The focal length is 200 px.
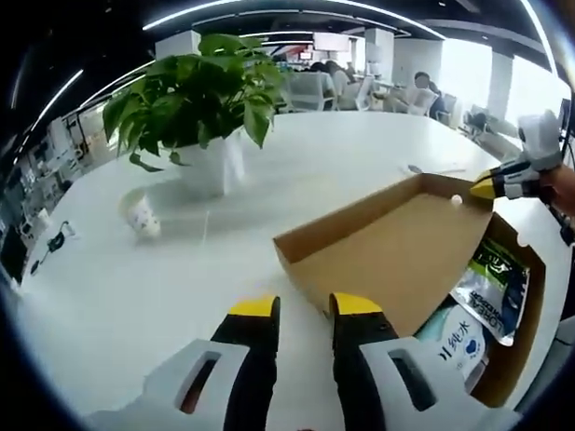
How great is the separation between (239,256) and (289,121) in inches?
25.42

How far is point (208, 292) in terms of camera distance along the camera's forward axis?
238mm

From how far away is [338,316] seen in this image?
0.084 metres

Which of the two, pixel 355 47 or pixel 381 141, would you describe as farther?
pixel 355 47

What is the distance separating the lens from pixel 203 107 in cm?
24.4

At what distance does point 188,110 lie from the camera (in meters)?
0.233

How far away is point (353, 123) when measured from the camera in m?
0.701

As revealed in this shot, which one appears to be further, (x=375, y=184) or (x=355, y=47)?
(x=355, y=47)

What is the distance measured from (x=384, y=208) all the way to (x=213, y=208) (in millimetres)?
300

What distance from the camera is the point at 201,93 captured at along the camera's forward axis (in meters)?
0.230

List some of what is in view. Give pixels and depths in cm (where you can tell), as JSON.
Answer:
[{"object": "potted green plant", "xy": [202, 106], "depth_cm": 24.2}, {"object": "paper cup", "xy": [142, 216], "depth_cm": 27.7}, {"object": "brown cardboard shoe box", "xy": [530, 302]}]

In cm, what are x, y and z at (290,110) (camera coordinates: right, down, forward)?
(2.1, -133.0, 225.7)

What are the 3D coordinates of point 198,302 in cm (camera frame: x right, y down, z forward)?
(-11.9, 11.5, 22.7)

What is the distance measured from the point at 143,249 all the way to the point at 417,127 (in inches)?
42.60

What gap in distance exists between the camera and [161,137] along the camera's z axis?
24.3cm

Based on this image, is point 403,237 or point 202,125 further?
point 202,125

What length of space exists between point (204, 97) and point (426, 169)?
1.742 feet

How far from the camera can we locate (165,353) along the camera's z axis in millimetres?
168
